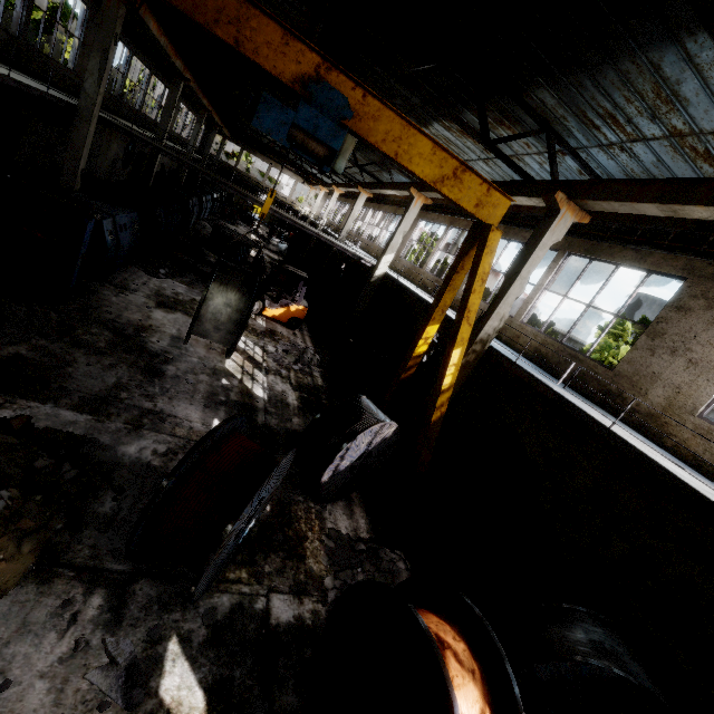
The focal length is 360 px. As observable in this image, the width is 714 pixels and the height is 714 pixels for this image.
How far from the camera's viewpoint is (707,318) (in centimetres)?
770

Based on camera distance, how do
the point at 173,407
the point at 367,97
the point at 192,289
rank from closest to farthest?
the point at 367,97 < the point at 173,407 < the point at 192,289

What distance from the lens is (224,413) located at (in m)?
8.15

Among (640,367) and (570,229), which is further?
(570,229)

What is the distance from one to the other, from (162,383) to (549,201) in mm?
9839

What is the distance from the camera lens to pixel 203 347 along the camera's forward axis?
10383mm

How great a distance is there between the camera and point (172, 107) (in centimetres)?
2062

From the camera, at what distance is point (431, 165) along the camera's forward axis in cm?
716

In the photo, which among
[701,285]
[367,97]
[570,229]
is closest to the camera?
[367,97]

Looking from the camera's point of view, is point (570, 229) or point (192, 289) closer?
point (570, 229)

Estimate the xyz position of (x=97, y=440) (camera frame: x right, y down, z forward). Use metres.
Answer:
(-4.22, 1.35, 5.81)

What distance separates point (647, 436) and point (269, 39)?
34.9ft

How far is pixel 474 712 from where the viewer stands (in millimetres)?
3186

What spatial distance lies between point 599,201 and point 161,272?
1421 cm

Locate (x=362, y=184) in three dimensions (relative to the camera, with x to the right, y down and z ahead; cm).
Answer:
(36, -1231, 2550)

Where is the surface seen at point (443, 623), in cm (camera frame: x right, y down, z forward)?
(91, 279, 374)

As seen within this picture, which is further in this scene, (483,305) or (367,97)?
(483,305)

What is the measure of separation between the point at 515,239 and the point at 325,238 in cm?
869

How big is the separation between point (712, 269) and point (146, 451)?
12.2m

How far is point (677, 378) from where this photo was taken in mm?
7789

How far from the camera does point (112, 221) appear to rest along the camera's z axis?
1094cm

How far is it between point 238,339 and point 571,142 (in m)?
9.96

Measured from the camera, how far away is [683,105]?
6492mm
